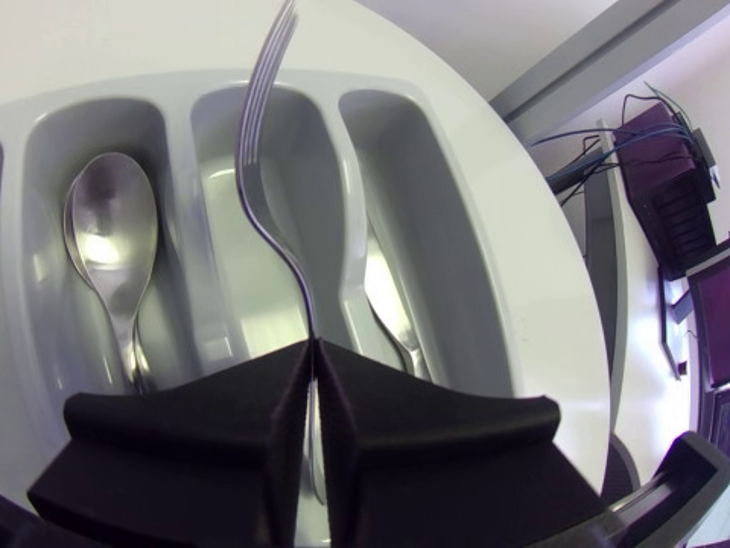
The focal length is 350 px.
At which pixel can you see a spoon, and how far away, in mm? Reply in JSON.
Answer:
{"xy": [107, 229], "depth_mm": 109}

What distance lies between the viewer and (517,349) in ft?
0.55

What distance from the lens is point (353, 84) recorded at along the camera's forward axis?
0.484 feet

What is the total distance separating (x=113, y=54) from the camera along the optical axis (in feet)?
0.47

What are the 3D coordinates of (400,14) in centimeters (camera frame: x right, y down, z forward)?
(6.8, -38.1, 40.7)

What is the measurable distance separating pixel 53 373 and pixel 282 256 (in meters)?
0.11

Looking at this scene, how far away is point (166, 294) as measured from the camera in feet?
0.43

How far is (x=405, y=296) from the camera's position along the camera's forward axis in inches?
7.71

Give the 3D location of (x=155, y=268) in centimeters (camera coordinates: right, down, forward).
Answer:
(-8.9, -0.1, 12.9)

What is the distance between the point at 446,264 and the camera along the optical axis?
183mm

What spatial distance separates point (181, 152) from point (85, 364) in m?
0.10

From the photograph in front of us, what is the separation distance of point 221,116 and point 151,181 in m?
0.04

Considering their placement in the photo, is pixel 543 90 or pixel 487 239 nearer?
pixel 487 239

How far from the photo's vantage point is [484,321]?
17.2 centimetres

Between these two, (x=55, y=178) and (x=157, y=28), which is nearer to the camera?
(x=55, y=178)

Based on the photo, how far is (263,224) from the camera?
16.2 cm

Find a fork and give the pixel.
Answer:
(259, 124)

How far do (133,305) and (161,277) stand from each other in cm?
1.8

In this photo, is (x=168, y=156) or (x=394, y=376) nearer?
(x=394, y=376)
